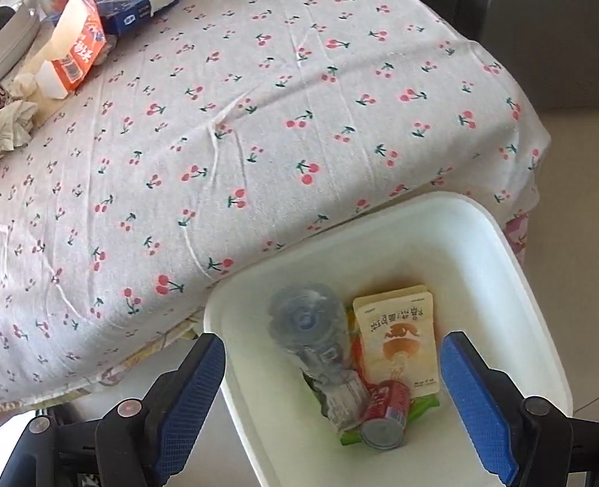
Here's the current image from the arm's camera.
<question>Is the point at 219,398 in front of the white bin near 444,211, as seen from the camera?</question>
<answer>nope</answer>
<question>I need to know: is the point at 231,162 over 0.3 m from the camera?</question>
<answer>nope</answer>
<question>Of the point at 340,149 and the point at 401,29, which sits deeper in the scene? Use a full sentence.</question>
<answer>Of the point at 340,149 and the point at 401,29, the more remote from the camera is the point at 401,29.</answer>
